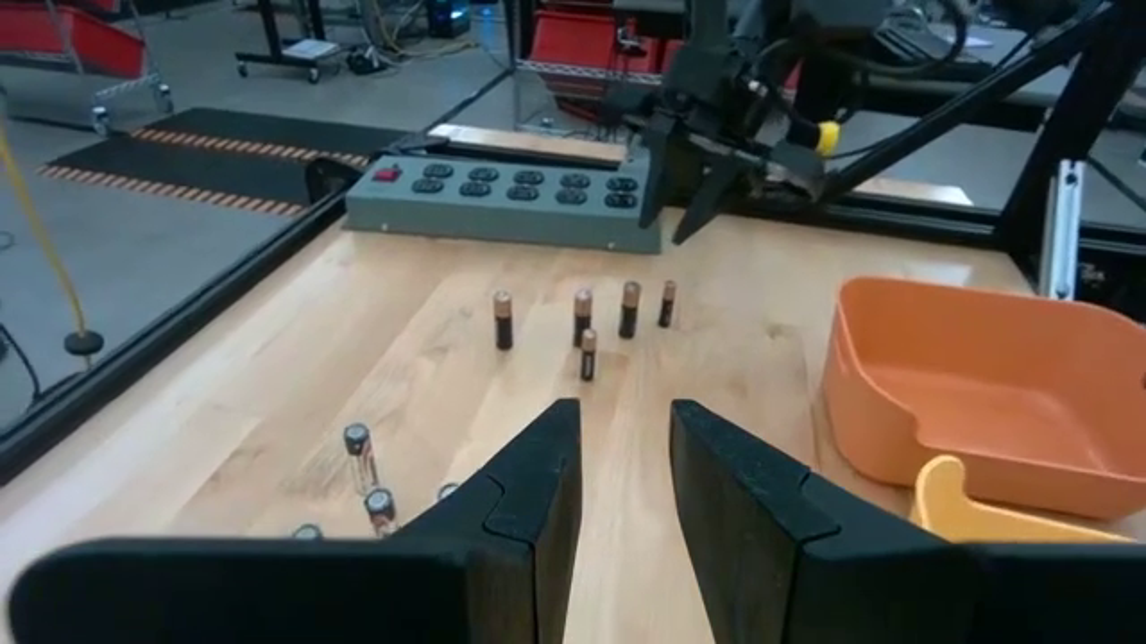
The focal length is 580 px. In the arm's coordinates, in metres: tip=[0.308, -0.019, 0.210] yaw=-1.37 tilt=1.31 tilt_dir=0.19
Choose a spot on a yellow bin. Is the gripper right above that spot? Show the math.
Yellow bin: at (949, 516)
Going straight down, the gripper lands: below the image
Gap right in the image ≈ 0.194 m
Gap up in the image ≈ 0.115 m
Image right, in the arm's axes = (cos(yaw), sin(yaw)) = (cos(-1.37), sin(-1.37)) = (0.199, -0.980)
Image up, in the arm's axes = (-sin(yaw), cos(yaw)) = (0.980, 0.199)
Move = gap right · image right + gap up · image up = 0.194 · (0.199, -0.980) + 0.115 · (0.980, 0.199) = (0.151, -0.167) m
Target = tip + move = (0.308, -0.019) + (0.151, -0.167) = (0.459, -0.186) m
Distance to move = √(0.151² + (-0.167)²) = 0.225 m
Lined up (within 0.02 m)? 0.225 ≥ 0.02, so no
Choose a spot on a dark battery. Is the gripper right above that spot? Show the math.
Dark battery: at (631, 297)
Going straight down, the gripper lands: below the image
Gap right in the image ≈ 0.038 m
Gap up in the image ≈ 0.324 m
Image right, in the arm's axes = (cos(yaw), sin(yaw)) = (cos(-1.37), sin(-1.37)) = (0.199, -0.980)
Image up, in the arm's axes = (-sin(yaw), cos(yaw)) = (0.980, 0.199)
Move = gap right · image right + gap up · image up = 0.038 · (0.199, -0.980) + 0.324 · (0.980, 0.199) = (0.325, 0.027) m
Target = tip + move = (0.308, -0.019) + (0.325, 0.027) = (0.633, 0.008) m
Distance to move = √(0.325² + 0.027²) = 0.326 m
Lined up (within 0.02 m)? 0.326 ≥ 0.02, so no
